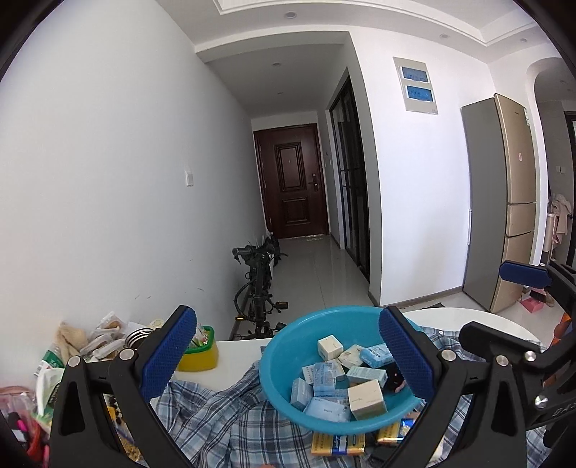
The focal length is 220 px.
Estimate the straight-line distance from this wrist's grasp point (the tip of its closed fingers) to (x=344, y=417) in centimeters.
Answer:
33.9

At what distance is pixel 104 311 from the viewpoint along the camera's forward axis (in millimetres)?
497

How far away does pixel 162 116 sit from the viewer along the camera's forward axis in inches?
35.88

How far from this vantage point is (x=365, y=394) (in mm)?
306

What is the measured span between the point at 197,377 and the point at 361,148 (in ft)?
7.436

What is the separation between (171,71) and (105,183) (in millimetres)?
931

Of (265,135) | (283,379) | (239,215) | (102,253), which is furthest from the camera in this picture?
(265,135)

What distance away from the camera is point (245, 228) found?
8.683 ft

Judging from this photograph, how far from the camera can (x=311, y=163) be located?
4.019 meters

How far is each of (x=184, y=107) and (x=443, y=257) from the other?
235.5cm

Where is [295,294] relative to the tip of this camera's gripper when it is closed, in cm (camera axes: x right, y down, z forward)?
(8.4, 52.2, 221.7)

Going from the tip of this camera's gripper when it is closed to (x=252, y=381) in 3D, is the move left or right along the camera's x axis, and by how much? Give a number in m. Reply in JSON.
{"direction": "left", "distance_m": 0.077}

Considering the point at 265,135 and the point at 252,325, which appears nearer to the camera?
the point at 252,325

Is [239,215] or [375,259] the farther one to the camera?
[239,215]

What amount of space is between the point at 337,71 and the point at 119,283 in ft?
8.301

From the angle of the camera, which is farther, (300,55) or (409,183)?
(300,55)

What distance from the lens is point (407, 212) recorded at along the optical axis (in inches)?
59.79

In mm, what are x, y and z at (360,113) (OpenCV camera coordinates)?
(596, -1058, 1515)

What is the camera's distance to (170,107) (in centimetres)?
97.9

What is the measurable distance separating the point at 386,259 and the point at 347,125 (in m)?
1.661

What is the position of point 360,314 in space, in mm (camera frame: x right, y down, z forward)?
(182, 179, 515)

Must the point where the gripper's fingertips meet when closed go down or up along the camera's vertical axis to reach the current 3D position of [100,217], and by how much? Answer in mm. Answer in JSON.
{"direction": "up", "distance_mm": 119}

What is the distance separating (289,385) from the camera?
15.73 inches

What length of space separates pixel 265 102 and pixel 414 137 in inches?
100.48

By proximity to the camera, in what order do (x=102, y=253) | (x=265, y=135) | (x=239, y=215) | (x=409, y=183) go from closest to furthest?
1. (x=102, y=253)
2. (x=409, y=183)
3. (x=239, y=215)
4. (x=265, y=135)

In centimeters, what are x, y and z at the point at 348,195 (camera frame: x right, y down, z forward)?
(84.2, -65.8, 294.6)

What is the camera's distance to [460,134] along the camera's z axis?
128.4cm
